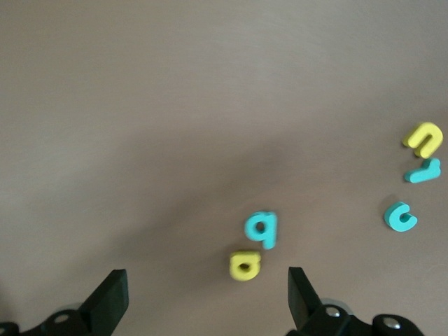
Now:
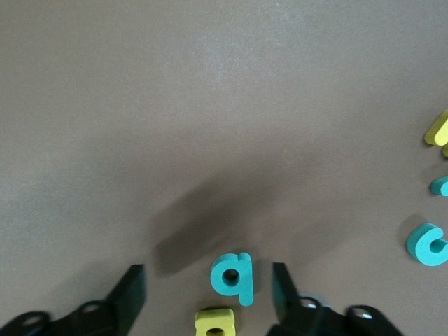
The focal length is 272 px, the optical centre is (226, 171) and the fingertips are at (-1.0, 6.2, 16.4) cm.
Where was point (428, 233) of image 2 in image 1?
[398, 208]
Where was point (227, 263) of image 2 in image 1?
[257, 217]
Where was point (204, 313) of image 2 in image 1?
[238, 252]
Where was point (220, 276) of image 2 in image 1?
[251, 226]
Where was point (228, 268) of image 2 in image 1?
[258, 221]
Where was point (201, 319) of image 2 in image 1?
[235, 256]
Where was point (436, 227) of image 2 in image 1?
[405, 204]
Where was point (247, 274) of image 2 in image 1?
[271, 226]
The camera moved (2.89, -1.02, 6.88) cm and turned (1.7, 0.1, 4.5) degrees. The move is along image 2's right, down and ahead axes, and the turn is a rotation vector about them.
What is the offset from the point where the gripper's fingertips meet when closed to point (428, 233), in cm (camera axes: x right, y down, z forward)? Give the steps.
In image 1: (398, 208)
Lens distortion: small
Corrected for the turn = (398, 208) rotated by (-1.7, -0.1, -4.5) degrees = (401, 203)
Shift in y = 203 − 233 = -30 px
Pixels from centre = 203 − 171 = 32 px
Depth = (focal length × move down − pixels from centre × move ahead) ÷ shift = (272 × (-1.02) − 32 × 6.88) ÷ (-30) = (-277.44 − 220.16) ÷ (-30) = -497.6 ÷ (-30) = 16.6 cm
Right of the camera ≈ 12.5 cm
Down from the camera ≈ 3.9 cm
Offset = (right, down, depth) − fingertips = (12.5, 3.9, 16.6) − (-1.0, 6.2, 16.4) = (13.5, -2.3, 0.2) cm
Between the fingers? no
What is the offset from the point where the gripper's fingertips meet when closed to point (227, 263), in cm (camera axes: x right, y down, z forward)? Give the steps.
In image 1: (257, 217)
Lens distortion: small
Corrected for the turn = (257, 217) rotated by (-1.7, -0.1, -4.5) degrees = (261, 223)
Shift in y = 223 − 263 = -40 px
Pixels from centre = 223 − 171 = 52 px
Depth = (focal length × move down − pixels from centre × move ahead) ÷ shift = (272 × (-1.02) − 52 × 6.88) ÷ (-40) = (-277.44 − 357.76) ÷ (-40) = -635.2 ÷ (-40) = 15.9 cm
Right of the camera = (x − centre x) × depth ÷ focal length = (227 − 226) × 15.9 ÷ 272 = 0.1 cm
Down from the camera = (y − centre y) × depth ÷ focal length = (263 − 171) × 15.9 ÷ 272 = 5.4 cm
Offset = (right, down, depth) − fingertips = (0.1, 5.4, 15.9) − (-1.0, 6.2, 16.4) = (1.1, -0.8, -0.5) cm
Between the fingers? yes
